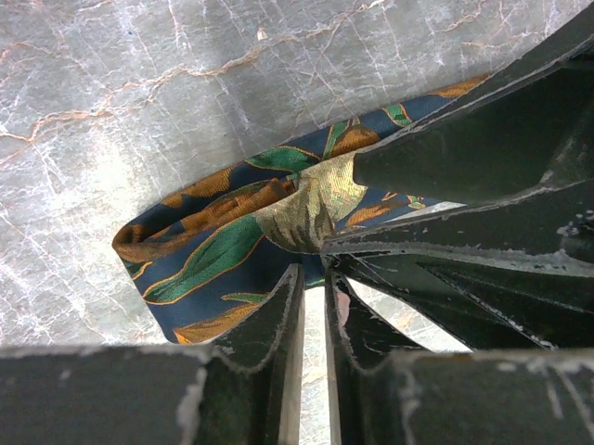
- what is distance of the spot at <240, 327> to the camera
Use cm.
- It's about 8.9 centimeters away.
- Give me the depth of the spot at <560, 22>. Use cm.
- The depth is 19.6 centimeters.
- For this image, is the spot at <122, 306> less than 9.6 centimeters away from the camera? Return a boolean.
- false
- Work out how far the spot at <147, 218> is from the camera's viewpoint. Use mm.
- The camera is 166 millimeters from the spot at <147, 218>.
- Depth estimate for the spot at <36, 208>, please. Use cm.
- About 16.1 centimeters from the camera.
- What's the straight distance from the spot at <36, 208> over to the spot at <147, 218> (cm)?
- Estimated: 4.1 centimeters.
